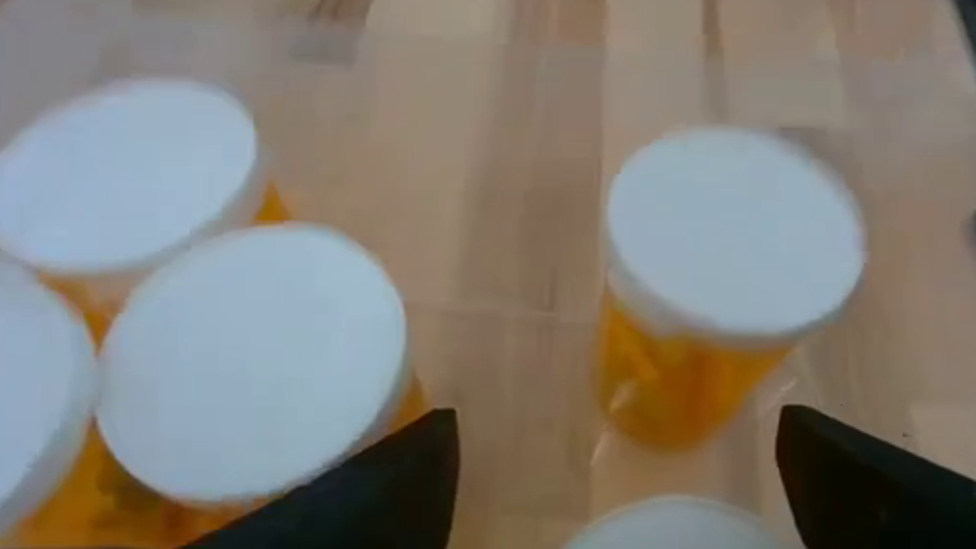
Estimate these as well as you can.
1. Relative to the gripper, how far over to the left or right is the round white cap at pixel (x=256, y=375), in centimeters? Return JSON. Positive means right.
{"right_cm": -5}
